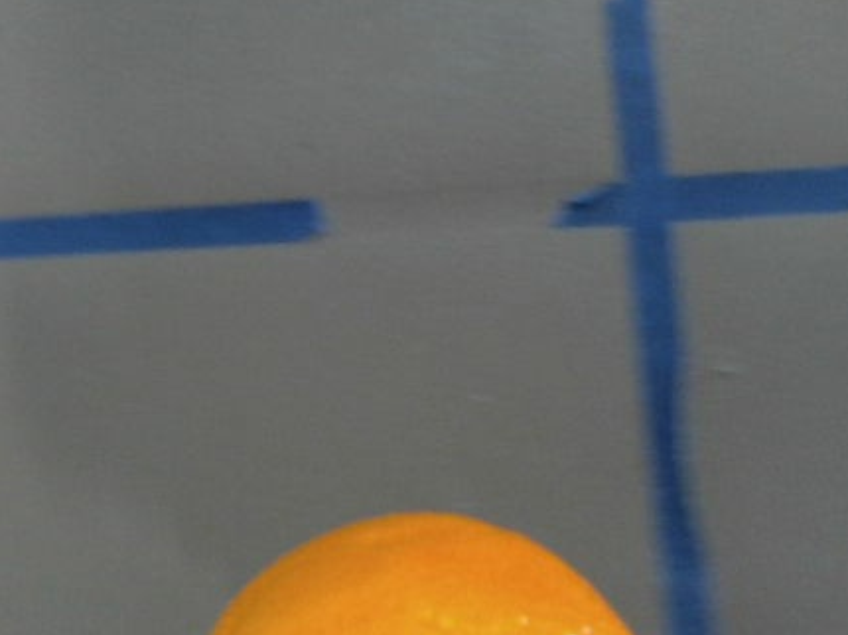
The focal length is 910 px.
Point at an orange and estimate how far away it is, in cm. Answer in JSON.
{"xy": [405, 614], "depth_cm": 12.8}
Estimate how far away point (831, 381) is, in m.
0.19
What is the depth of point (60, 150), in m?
0.22
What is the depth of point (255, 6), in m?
0.22
